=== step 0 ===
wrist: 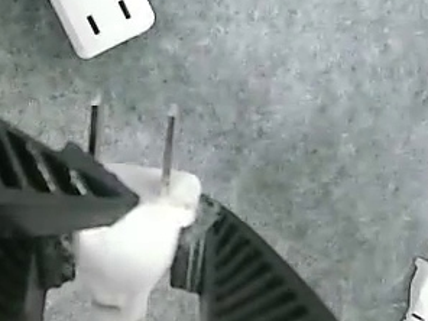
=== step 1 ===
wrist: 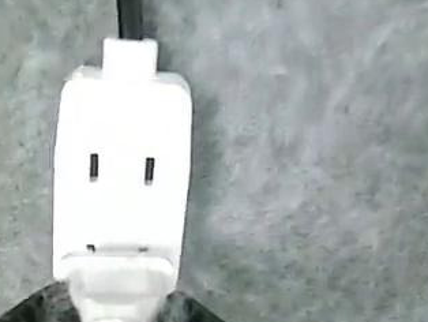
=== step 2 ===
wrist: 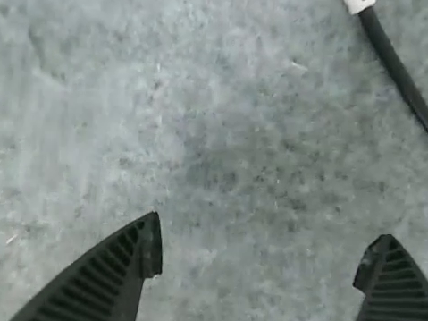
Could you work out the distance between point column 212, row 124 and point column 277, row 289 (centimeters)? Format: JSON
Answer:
{"estimate_cm": 7}
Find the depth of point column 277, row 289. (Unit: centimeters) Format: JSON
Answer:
{"estimate_cm": 16}
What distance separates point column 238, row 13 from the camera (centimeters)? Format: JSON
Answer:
{"estimate_cm": 14}
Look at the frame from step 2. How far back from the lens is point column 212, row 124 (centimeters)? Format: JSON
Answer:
{"estimate_cm": 15}
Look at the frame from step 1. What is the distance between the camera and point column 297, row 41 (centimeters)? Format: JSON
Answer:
{"estimate_cm": 16}
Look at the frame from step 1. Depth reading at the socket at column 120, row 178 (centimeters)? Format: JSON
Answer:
{"estimate_cm": 13}
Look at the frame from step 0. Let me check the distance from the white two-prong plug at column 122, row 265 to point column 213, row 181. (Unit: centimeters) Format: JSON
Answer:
{"estimate_cm": 16}
